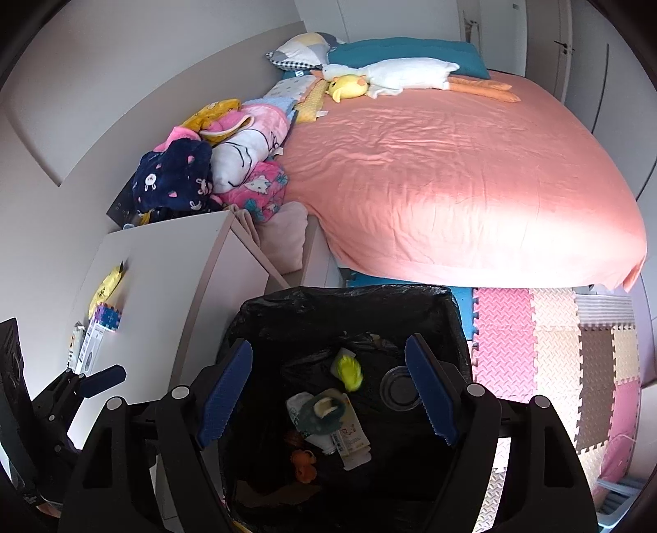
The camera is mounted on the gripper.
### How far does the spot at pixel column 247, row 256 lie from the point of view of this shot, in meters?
0.425 m.

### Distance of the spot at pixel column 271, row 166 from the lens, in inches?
28.6 in.

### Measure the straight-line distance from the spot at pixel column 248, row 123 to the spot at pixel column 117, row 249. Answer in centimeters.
57.6 cm.

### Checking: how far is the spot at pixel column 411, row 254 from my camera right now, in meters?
0.809 m.

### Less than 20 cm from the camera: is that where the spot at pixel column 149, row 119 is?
No.

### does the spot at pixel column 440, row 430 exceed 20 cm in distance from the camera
No.

